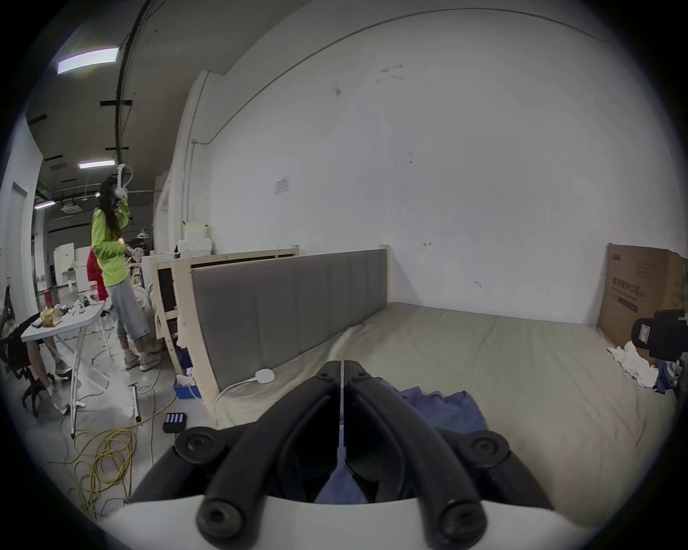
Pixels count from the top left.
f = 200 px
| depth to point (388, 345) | 0.762 metres |
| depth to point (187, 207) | 3.114 metres |
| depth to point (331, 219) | 1.584 metres |
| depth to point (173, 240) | 2.981 metres |
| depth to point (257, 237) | 2.222 metres |
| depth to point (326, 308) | 0.812 metres |
